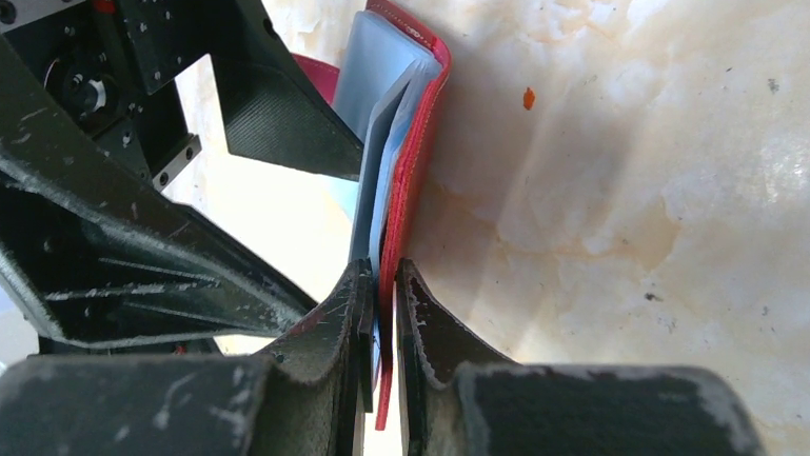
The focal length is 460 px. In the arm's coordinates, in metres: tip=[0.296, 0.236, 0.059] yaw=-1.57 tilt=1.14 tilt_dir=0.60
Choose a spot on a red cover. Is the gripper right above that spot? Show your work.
Red cover: at (382, 5)
Spot straight below the gripper: (479, 257)
Offset right in the picture ≈ -0.050 m
Offset up in the picture ≈ 0.111 m
Picture right, in the arm's axes = (cos(yaw), sin(yaw)) = (cos(-1.57), sin(-1.57)) = (0.001, -1.000)
Picture up, in the arm's axes = (-sin(yaw), cos(yaw)) = (1.000, 0.001)
Move = offset right × picture right + offset up × picture up = -0.050 × (0.001, -1.000) + 0.111 × (1.000, 0.001) = (0.111, 0.050) m
Target = tip + move = (0.296, 0.236) + (0.111, 0.050) = (0.407, 0.286) m
Length of the move = √(0.111² + 0.050²) = 0.122 m
Lined up (within 0.02 m)? 0.122 ≥ 0.02, so no
